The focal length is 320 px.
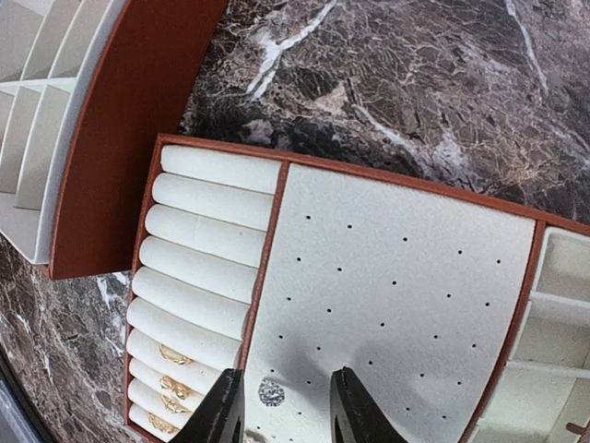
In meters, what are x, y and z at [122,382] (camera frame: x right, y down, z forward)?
(-0.104, 0.101, 0.163)

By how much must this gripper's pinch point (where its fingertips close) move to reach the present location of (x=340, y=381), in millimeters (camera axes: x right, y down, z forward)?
(15, -6, -12)

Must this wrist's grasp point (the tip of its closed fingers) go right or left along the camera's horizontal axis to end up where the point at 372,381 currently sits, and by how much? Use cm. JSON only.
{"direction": "right", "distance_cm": 2.9}

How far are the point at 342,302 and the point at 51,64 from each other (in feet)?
0.820

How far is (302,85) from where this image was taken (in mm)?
131

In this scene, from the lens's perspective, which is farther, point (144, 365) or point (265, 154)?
point (144, 365)

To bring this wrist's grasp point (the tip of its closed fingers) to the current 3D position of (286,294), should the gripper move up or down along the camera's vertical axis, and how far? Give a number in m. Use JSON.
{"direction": "up", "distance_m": 0.027}

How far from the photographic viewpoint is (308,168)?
0.348ft

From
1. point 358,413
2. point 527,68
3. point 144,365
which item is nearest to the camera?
point 358,413

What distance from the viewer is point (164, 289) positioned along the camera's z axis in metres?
0.123

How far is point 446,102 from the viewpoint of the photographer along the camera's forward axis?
11.2cm

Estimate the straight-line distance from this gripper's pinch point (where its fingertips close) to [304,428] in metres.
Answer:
0.030

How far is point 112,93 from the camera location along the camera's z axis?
106 millimetres

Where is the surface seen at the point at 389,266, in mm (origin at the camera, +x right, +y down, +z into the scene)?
(33, 14, 97)

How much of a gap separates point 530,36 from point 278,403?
0.631ft

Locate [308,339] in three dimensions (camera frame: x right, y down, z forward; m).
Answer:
(0.008, 0.041, 0.105)

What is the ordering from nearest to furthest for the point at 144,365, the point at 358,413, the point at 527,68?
the point at 358,413
the point at 527,68
the point at 144,365

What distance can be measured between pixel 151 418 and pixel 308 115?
0.538 feet

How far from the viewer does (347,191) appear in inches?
4.01

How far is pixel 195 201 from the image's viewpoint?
120mm

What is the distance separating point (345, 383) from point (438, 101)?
110 millimetres

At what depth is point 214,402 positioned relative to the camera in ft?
0.234

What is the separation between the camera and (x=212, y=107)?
144 mm

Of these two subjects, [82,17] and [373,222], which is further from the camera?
[82,17]

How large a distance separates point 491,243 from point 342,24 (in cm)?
11.3

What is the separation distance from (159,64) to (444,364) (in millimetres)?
165

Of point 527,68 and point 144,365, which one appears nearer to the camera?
point 527,68
